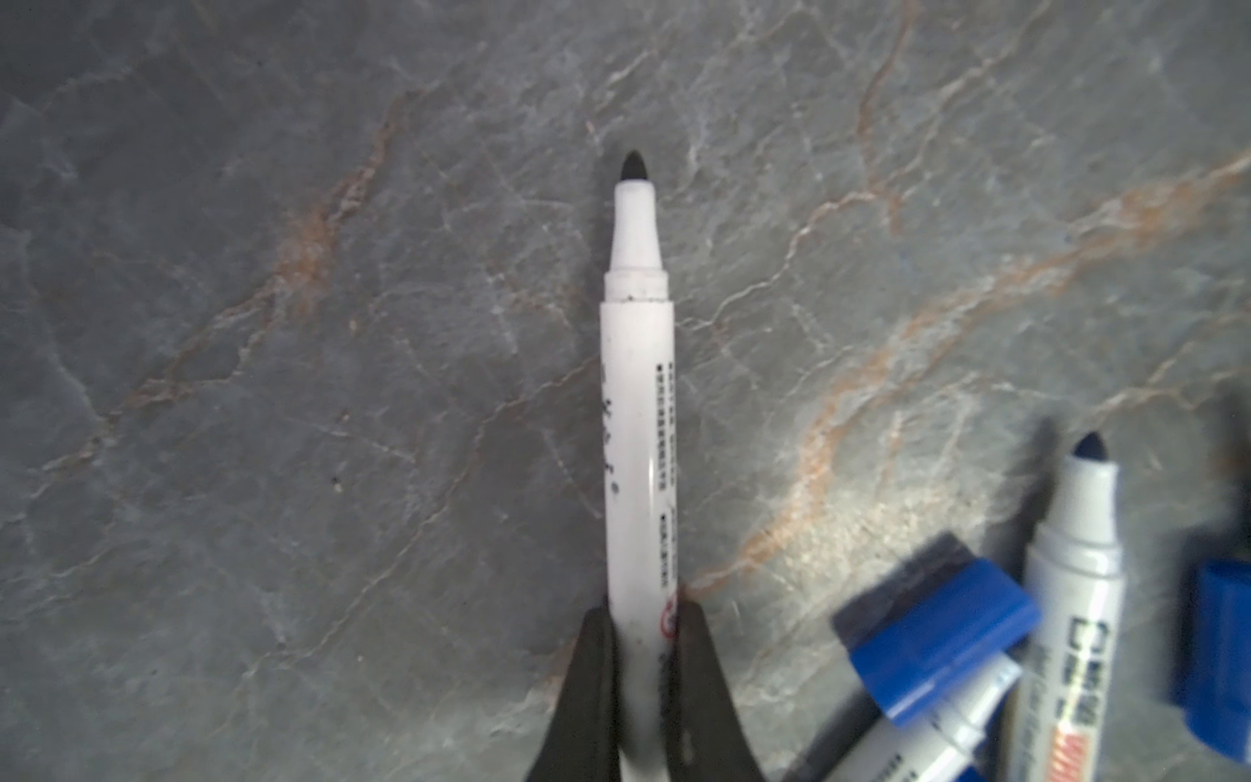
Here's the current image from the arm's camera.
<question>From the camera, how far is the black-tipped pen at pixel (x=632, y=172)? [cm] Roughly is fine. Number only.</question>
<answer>8</answer>
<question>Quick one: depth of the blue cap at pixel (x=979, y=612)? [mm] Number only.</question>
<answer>84</answer>
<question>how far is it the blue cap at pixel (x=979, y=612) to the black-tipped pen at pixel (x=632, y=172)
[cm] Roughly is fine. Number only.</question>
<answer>10</answer>
